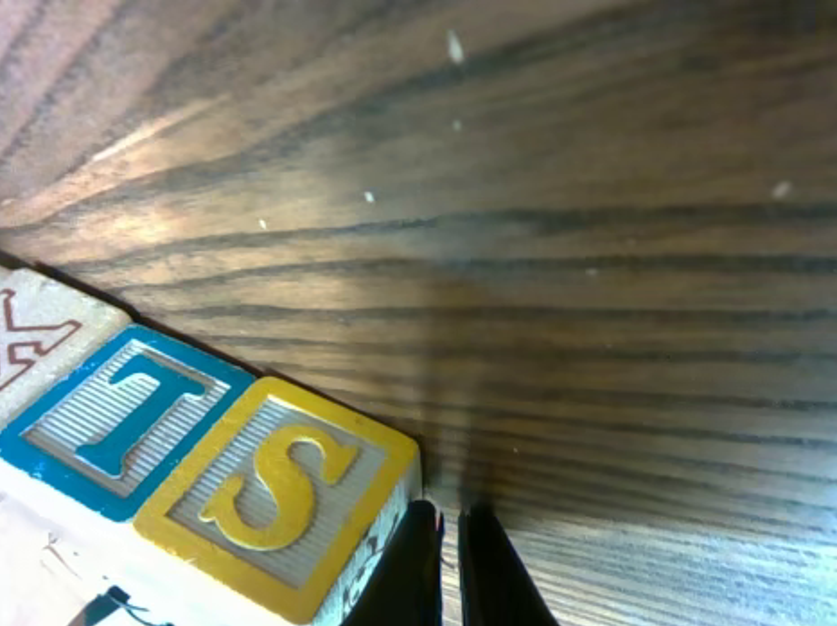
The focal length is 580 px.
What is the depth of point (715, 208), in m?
0.04
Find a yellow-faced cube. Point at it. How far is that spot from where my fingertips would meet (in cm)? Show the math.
Where the fingertips would meet: at (464, 534), depth ≈ 9.5 cm
Yellow-faced cube: at (277, 504), depth ≈ 8.3 cm
Ahead = object depth − fingertip depth = 8.3 − 9.5 = -1.2 cm
Right of the fingertips ≈ -2.7 cm
Down from the fingertips ≈ -0.9 cm
Distance = √(ahead² + right² + down²) = √((-1.2)² + (-2.7)² + (-0.9)²) = 3.1 cm
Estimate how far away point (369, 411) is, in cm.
9.1
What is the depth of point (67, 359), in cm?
9.7
